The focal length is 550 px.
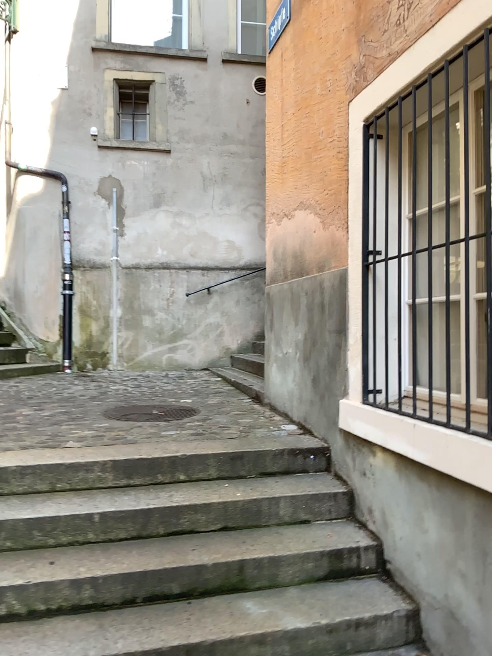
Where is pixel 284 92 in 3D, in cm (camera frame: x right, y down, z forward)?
(27, -167, 391)

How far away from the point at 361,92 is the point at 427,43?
54 cm

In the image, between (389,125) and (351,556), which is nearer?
(351,556)

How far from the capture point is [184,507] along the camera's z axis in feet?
8.78

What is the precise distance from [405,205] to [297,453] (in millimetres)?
1494

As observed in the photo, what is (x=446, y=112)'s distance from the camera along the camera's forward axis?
2361 mm

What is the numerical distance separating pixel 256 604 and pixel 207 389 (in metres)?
2.71

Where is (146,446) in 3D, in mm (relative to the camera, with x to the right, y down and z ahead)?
(-567, 673, 3068)

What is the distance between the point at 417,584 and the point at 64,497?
1.67m

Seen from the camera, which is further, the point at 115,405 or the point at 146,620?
the point at 115,405

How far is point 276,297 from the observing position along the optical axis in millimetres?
4059

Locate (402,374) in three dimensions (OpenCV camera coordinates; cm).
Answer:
(70, 22, 248)

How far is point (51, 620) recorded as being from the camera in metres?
2.16

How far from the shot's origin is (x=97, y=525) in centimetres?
255

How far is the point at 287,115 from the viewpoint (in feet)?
12.7

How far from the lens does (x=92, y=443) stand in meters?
3.11

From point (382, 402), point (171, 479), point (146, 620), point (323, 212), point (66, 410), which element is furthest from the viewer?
point (66, 410)

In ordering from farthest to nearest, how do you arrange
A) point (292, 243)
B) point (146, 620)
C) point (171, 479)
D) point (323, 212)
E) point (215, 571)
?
point (292, 243) > point (323, 212) > point (171, 479) > point (215, 571) > point (146, 620)

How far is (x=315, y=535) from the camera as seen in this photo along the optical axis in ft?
8.57

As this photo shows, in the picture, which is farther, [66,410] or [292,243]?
[66,410]

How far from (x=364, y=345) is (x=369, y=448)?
516mm

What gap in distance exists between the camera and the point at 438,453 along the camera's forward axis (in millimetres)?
2066

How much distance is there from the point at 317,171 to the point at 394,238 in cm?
75
